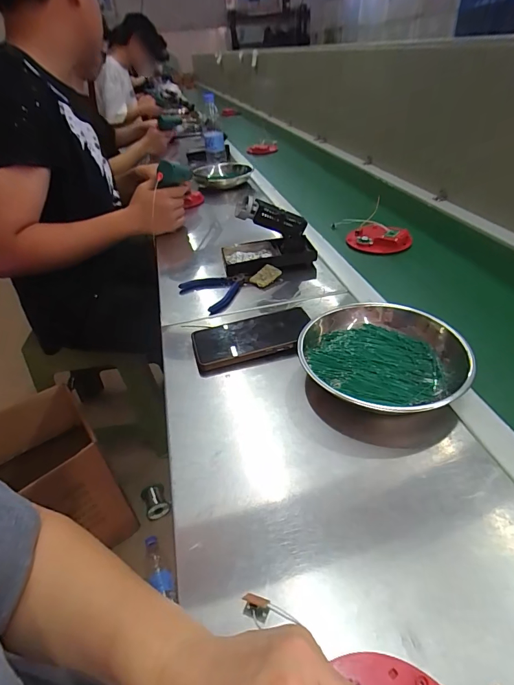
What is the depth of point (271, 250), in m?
0.599
